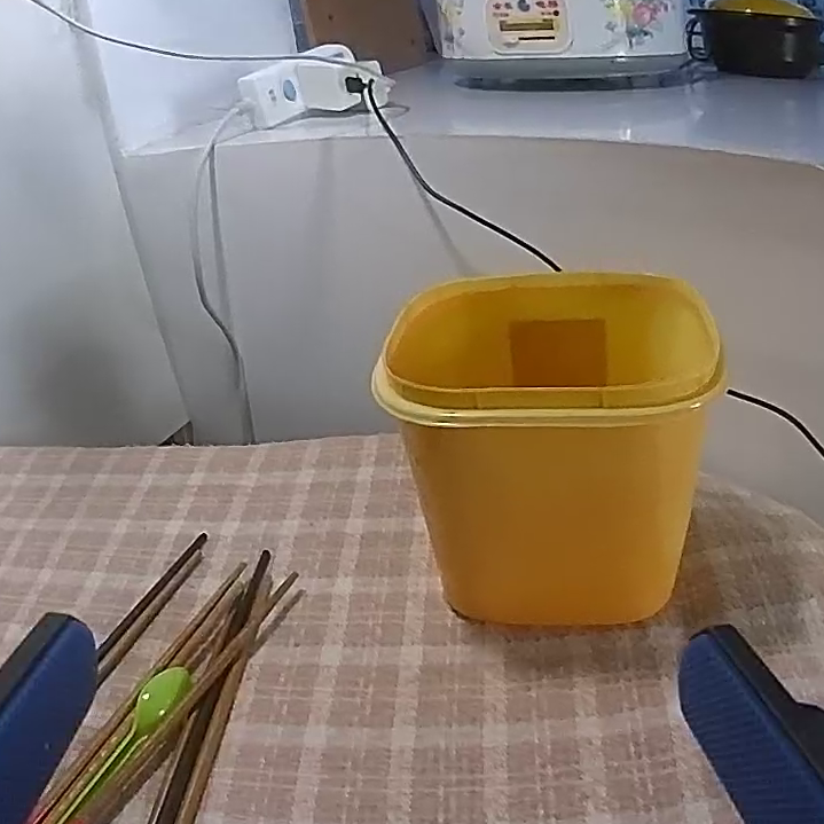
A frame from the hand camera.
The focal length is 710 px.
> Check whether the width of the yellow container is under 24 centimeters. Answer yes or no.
yes
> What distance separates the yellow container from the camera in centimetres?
26.4 centimeters
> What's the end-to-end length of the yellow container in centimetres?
17.4 centimeters
